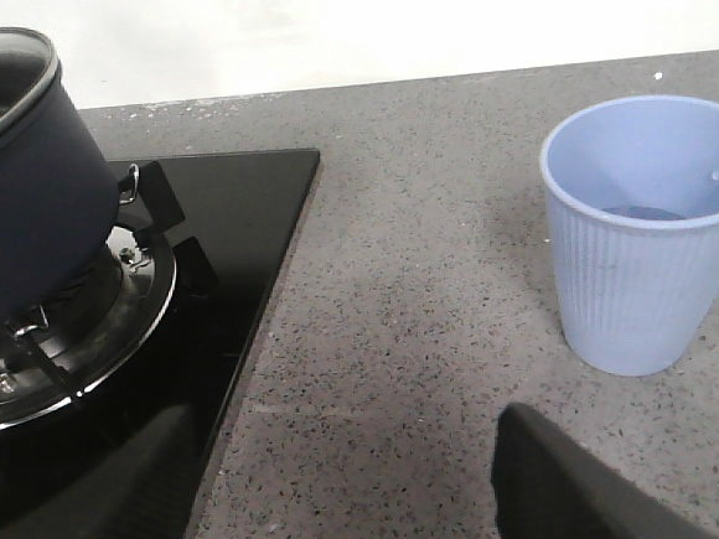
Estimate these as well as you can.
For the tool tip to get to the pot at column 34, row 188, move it 5.8 inches left, 0.5 inches up and 7.2 inches forward.
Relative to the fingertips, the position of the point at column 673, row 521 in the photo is lower.
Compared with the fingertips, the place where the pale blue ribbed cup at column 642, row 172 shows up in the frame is higher.
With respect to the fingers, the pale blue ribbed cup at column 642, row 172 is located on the right.
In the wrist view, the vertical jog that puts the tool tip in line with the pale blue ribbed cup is 0.8 inches up.
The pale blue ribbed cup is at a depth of 10.7 inches.
